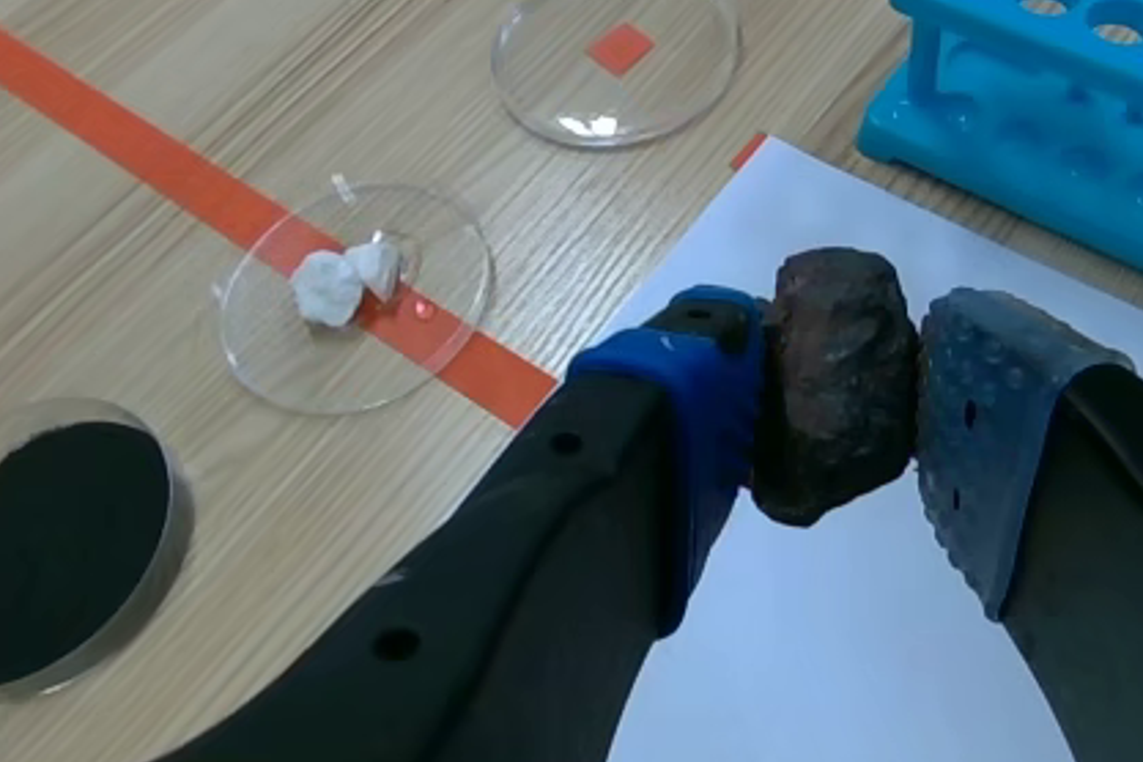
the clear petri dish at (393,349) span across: 90 millimetres
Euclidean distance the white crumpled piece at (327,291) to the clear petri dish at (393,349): 28 millimetres
